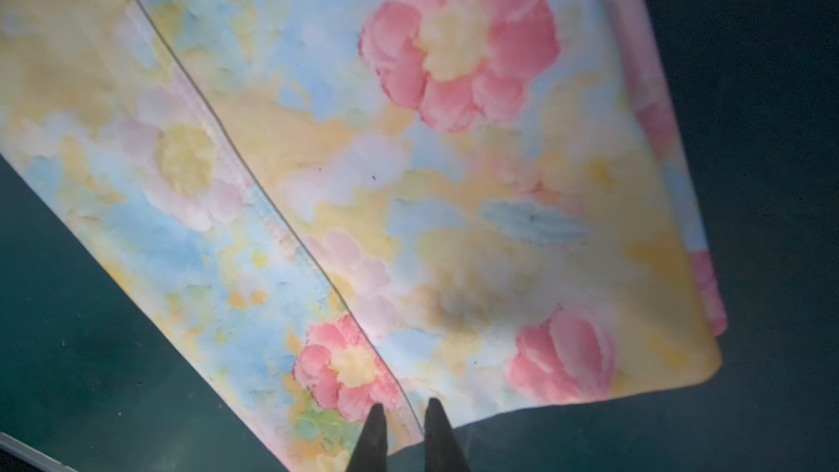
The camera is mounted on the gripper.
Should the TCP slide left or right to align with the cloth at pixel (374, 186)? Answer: left
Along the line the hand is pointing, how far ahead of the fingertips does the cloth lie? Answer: about 0.039 m
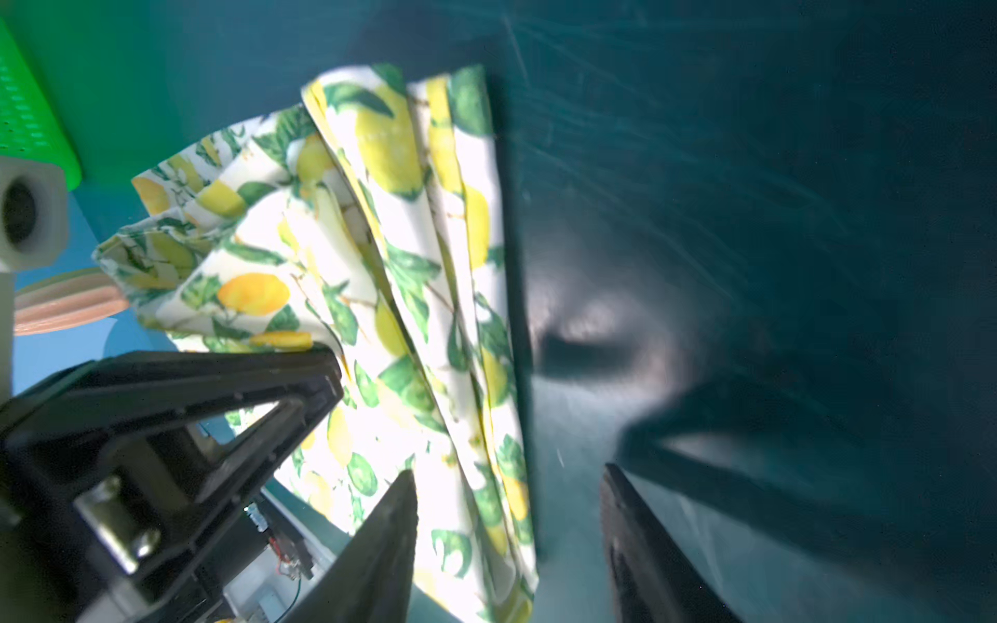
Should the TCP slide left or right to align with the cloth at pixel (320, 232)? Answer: left
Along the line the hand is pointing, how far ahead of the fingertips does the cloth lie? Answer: about 0.032 m
